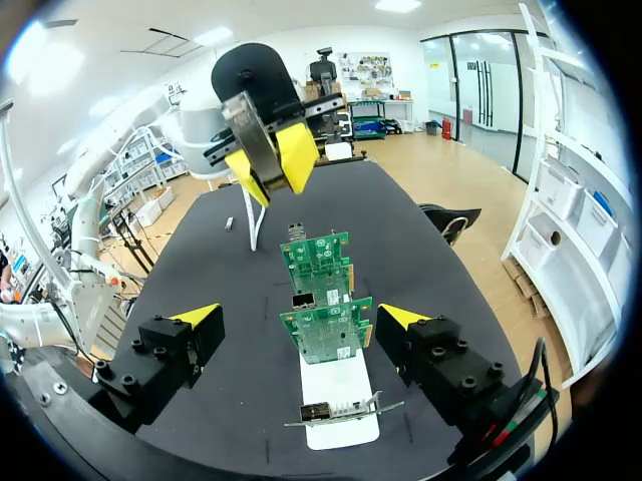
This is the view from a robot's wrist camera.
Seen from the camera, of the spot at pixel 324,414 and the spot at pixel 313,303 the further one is the spot at pixel 313,303.
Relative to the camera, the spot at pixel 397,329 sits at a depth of 0.080 m.
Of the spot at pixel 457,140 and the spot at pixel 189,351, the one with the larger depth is the spot at pixel 457,140.
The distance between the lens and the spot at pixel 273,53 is 0.130 m.
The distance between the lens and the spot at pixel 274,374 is 0.227 m.
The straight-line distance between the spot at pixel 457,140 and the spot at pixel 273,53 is 4.351 m.
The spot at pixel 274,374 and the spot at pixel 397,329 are 0.219 m apart.
